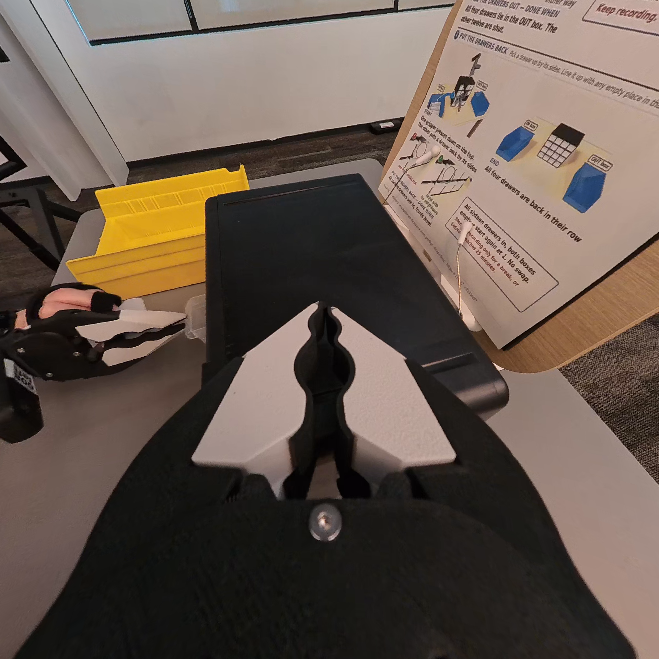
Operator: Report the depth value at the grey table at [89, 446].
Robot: Around 0.347 m.
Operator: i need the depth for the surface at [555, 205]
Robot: Around 0.204 m.
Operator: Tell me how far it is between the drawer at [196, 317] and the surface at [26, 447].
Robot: Around 0.265 m.
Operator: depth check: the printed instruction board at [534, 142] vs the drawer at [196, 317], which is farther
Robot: The drawer.
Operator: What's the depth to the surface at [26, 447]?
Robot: Around 0.350 m.
